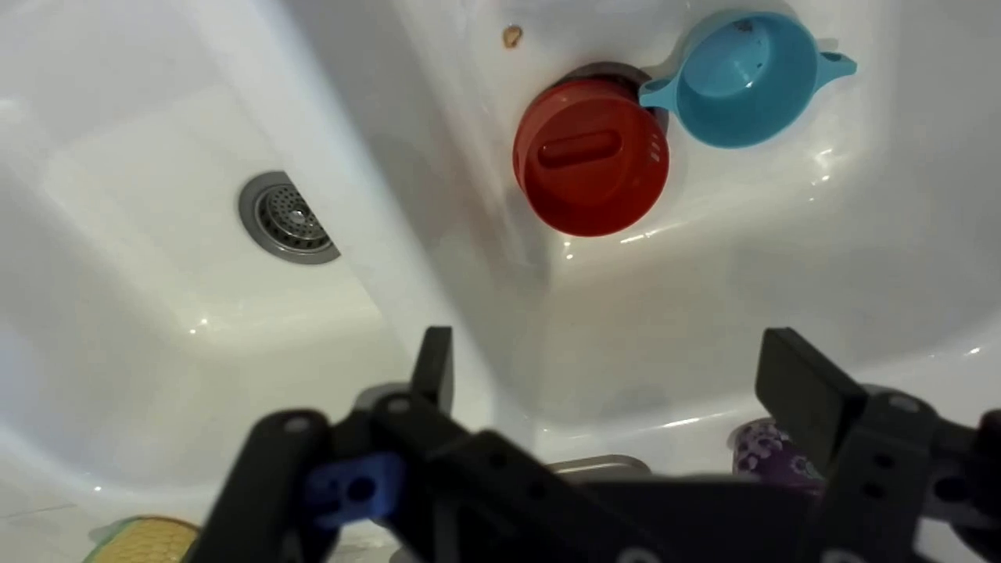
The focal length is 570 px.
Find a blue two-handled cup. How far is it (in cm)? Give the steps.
Position in the image: (747, 78)
Edges: (708, 34), (784, 128)
Size in the image = √((784 − 708)² + (128 − 34)²) = 121 px
True size ≈ 9.2 cm
Distance from the camera = focal length × true size ÷ size in the image = 570 × 9.2 ÷ 121 = 43.3 cm
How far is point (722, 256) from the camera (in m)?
0.521
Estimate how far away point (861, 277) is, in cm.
44.1
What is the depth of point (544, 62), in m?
0.461
